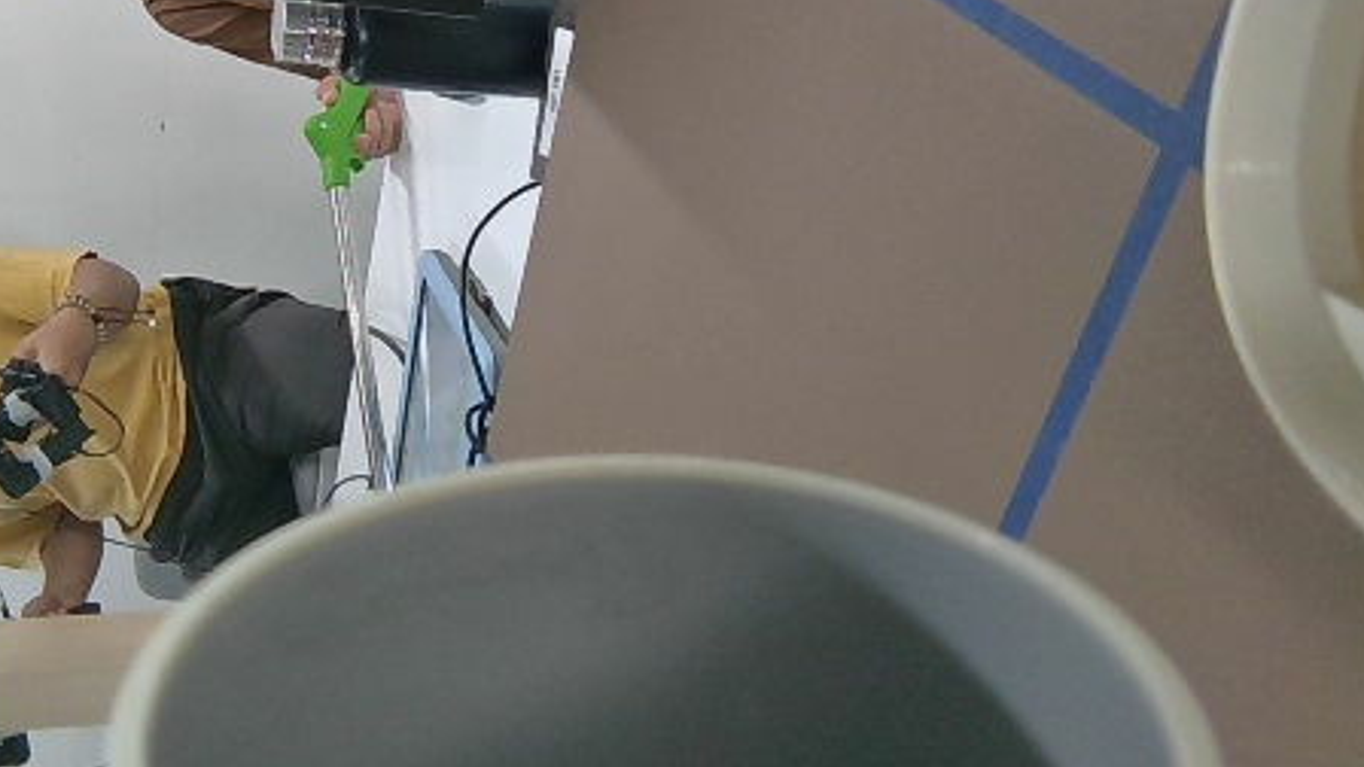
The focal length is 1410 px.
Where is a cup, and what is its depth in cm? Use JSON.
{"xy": [650, 722], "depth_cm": 15.4}
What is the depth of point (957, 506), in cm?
43.2
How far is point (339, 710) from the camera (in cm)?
14.3
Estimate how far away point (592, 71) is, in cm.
71.8
